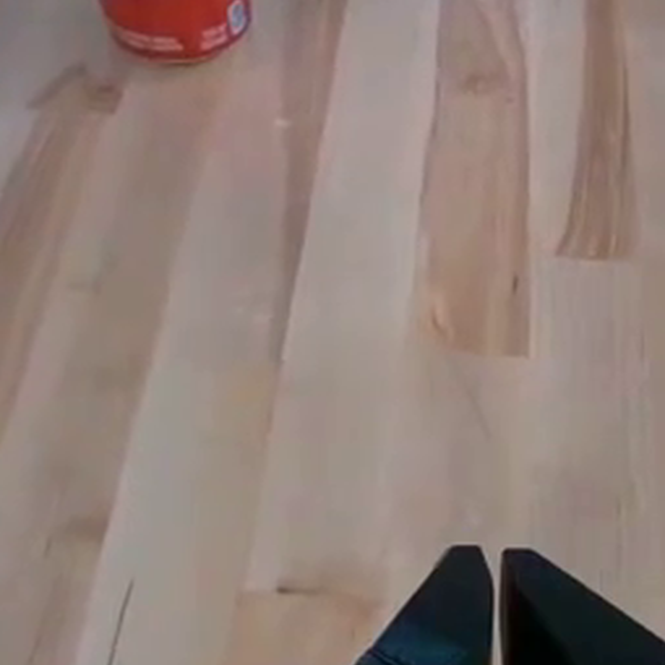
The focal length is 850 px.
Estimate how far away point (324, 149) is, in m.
0.353
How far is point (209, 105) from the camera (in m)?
0.365
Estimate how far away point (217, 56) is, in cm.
38.2
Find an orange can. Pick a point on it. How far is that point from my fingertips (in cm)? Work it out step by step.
Where the fingertips would meet: pixel (512, 589), depth ~ 10.9 cm
Orange can: pixel (178, 22), depth ~ 36.3 cm
Ahead = object depth - fingertip depth = 36.3 - 10.9 = 25.4 cm
Right of the fingertips ~ -11.9 cm
Down from the fingertips ~ -20.0 cm
Total distance = sqrt(ahead**2 + right**2 + down**2) = sqrt(25.4**2 + (-11.9)**2 + (-20.0)**2) = 34.4 cm
